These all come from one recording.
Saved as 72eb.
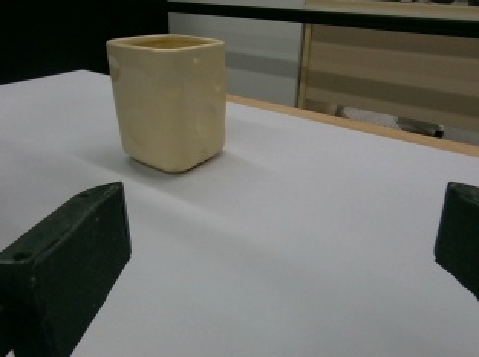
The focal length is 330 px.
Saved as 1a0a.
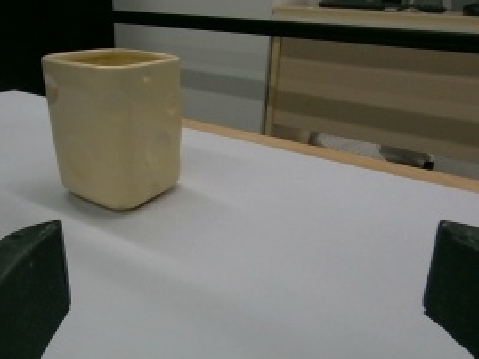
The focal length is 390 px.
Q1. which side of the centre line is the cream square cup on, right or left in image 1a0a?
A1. Left.

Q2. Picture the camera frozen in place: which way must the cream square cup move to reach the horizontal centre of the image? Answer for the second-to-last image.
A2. Right.

